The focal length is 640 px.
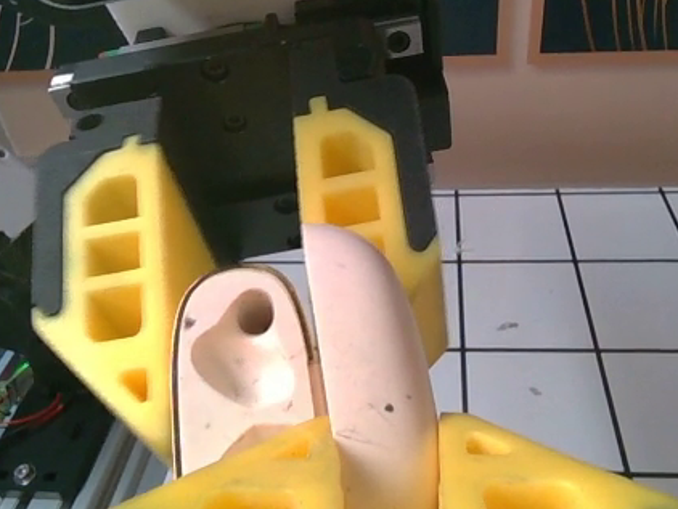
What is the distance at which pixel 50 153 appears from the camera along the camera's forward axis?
0.137 m

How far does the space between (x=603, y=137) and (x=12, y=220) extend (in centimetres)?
56.0

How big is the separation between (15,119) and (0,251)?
1.427 feet

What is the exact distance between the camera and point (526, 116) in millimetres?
656

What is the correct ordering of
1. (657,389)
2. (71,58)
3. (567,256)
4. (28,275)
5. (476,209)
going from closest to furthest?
1. (28,275)
2. (657,389)
3. (567,256)
4. (476,209)
5. (71,58)

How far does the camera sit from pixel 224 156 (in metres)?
0.160

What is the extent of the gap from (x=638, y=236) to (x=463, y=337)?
0.202m

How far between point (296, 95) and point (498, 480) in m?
0.090

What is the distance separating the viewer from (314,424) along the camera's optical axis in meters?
0.088

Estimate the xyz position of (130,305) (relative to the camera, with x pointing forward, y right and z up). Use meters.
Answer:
(0.123, -0.039, -0.010)

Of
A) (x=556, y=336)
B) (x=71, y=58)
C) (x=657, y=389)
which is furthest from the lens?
(x=71, y=58)

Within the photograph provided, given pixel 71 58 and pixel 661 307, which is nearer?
pixel 661 307

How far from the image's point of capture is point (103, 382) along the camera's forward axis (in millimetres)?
116

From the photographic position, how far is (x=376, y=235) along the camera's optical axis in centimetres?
11.8

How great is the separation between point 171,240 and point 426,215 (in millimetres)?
50

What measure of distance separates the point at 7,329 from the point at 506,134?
501 mm

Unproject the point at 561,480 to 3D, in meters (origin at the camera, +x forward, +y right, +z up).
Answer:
(0.070, 0.025, -0.025)

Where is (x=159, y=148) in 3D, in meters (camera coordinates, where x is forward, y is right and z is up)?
(0.132, -0.037, 0.022)

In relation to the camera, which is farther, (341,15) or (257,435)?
(341,15)

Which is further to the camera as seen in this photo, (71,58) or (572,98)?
(71,58)

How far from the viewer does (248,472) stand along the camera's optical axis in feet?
0.248

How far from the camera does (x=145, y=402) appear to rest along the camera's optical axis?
114 millimetres

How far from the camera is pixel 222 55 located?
145 millimetres
